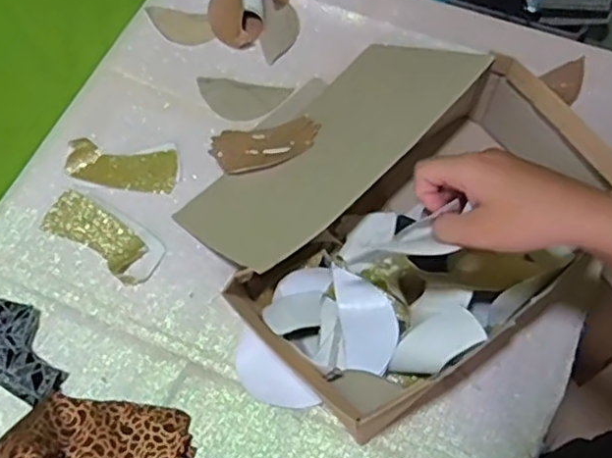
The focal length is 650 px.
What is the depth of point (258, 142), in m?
0.692
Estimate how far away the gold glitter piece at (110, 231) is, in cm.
67.7
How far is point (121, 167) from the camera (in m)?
0.692
